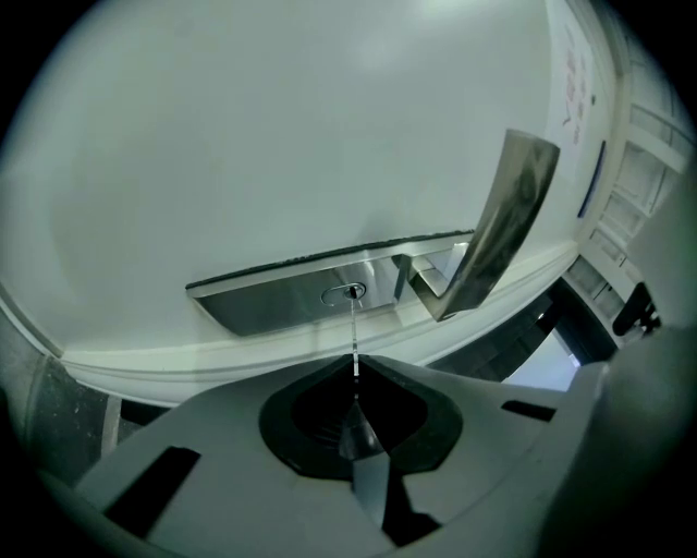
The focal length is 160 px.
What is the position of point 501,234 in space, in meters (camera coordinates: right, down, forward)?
(0.076, -0.022, 0.064)

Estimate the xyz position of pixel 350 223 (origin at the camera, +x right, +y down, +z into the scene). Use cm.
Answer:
(0.0, -3.7, 10.8)

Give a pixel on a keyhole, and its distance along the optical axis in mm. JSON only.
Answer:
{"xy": [353, 291], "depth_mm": 135}

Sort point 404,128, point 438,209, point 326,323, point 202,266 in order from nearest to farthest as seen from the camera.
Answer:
point 404,128
point 202,266
point 438,209
point 326,323

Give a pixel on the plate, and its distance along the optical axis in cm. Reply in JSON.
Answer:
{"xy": [271, 301], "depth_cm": 12.1}

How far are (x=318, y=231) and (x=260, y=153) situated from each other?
0.057 m

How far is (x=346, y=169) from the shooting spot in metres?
0.084

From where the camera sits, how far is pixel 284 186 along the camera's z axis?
0.081 metres

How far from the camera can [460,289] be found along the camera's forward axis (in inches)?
3.63

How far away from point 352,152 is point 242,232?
81 mm

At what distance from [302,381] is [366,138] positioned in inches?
5.11

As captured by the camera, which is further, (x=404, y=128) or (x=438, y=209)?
(x=438, y=209)

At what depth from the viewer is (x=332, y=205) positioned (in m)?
0.096

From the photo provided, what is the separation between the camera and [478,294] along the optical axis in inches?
3.39

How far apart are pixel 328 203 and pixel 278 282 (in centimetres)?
6.4

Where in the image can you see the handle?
(502, 222)

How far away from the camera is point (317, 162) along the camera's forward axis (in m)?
0.078

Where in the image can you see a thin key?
[354,341]

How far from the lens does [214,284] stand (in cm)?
10.2

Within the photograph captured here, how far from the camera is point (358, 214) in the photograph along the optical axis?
105 mm

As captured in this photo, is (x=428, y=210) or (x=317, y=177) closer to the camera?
(x=317, y=177)
